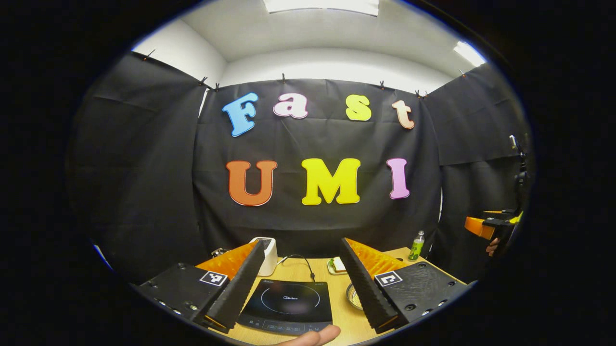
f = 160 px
(1) Which of these is closer to the viewer: pixel (243, 280) or pixel (236, 207)?
Solution: Pixel (243, 280).
(2) how far apart pixel (382, 91) and pixel (243, 280)
Solution: 1.436 meters.
(3) What's the distance from my viewpoint to pixel (382, 91)?
Solution: 0.989 meters.
